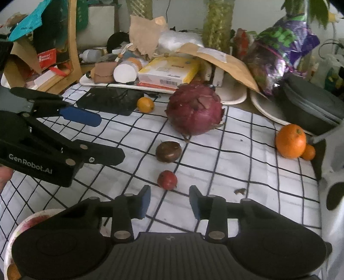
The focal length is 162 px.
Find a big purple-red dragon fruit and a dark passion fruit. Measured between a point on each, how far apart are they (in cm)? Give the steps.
Big purple-red dragon fruit: at (194, 109), depth ~ 19.2 cm
Dark passion fruit: at (168, 150), depth ~ 19.8 cm
Offset in the image plane ~ 6.1 cm
Depth offset = 19.8 - 19.2 = 0.6 cm
Straight-line distance = sqrt(offset in the image plane**2 + depth offset**2) = sqrt(6.1**2 + 0.6**2) = 6.1 cm
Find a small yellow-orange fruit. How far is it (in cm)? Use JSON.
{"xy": [145, 104], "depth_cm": 26.6}
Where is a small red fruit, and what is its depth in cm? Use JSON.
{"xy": [167, 179], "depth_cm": 17.7}
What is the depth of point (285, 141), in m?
0.19
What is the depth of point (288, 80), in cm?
23.2
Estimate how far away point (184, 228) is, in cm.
15.5
